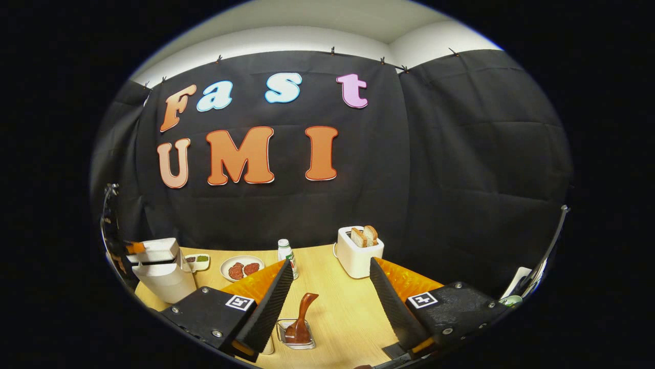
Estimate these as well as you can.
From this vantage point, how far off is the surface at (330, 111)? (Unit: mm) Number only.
773
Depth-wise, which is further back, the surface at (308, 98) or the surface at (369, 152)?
surface at (369, 152)
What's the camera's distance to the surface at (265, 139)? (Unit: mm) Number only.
719
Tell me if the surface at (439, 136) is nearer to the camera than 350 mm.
No.
